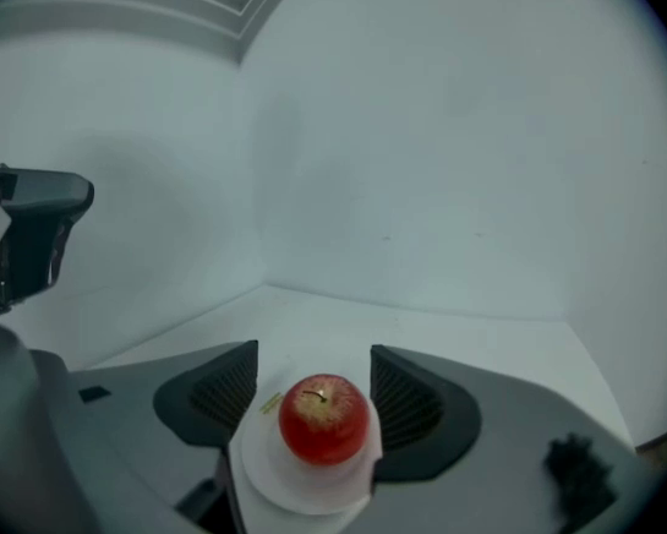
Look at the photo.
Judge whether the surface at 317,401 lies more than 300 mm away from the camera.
no
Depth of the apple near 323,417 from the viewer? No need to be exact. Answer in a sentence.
The depth of the apple near 323,417 is 13 cm.
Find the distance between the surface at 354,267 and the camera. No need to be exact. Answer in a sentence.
The distance between the lens and the surface at 354,267 is 44 cm.
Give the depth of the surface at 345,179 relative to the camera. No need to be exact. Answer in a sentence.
The z-distance from the camera to the surface at 345,179 is 38 cm.
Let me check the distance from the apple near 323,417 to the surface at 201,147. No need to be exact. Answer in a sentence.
A string stretched from the apple near 323,417 to the surface at 201,147 would measure 64 cm.
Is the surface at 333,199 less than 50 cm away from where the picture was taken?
yes
